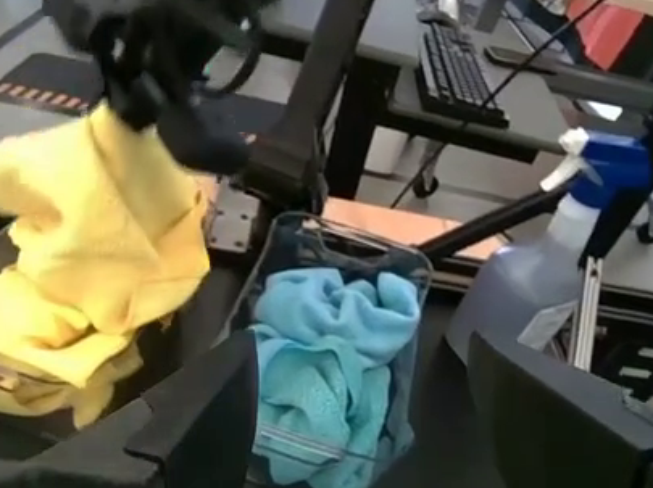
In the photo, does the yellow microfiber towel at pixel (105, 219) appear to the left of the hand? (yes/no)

Yes.

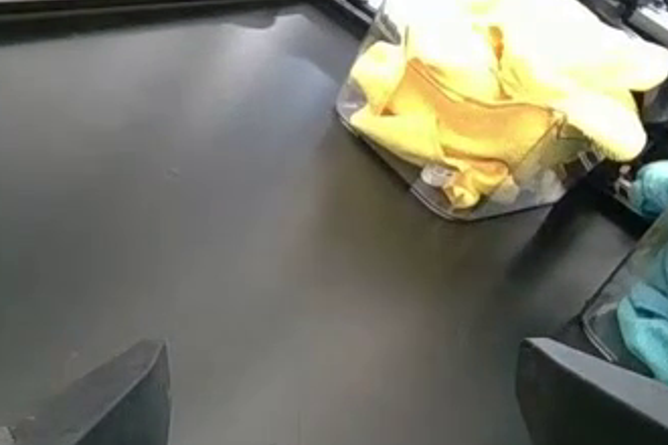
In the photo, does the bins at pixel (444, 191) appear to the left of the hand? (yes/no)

No.

